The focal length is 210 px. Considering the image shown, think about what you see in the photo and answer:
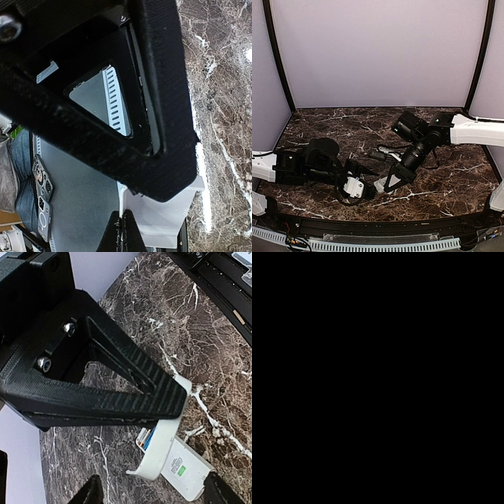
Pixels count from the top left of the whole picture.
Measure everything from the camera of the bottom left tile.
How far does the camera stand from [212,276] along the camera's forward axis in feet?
1.011

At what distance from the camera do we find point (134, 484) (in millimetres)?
332

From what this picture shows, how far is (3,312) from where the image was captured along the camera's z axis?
0.077 m

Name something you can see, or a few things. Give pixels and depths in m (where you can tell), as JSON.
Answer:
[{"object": "remote control", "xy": [155, 460], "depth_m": 0.087}, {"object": "table", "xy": [223, 369], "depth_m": 0.262}, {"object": "blue battery", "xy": [147, 436]}]

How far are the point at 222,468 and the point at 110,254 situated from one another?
62.1 centimetres

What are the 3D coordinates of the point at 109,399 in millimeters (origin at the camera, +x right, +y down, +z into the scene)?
(-7, 9, 88)

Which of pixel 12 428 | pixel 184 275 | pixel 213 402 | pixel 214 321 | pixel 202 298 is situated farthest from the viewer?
pixel 12 428

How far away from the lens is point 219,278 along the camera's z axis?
0.971ft

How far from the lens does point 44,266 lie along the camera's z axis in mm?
81

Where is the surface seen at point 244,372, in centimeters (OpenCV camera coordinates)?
(14.6, -0.5, 23.7)

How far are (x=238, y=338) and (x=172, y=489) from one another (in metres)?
0.230

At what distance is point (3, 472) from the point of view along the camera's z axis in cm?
8.6

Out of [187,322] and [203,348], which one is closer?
[203,348]

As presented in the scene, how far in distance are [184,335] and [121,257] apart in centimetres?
41.5

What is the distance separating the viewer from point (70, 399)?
3.31 inches

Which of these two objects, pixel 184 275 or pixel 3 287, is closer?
pixel 3 287

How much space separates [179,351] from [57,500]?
0.524m

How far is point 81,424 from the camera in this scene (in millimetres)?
102
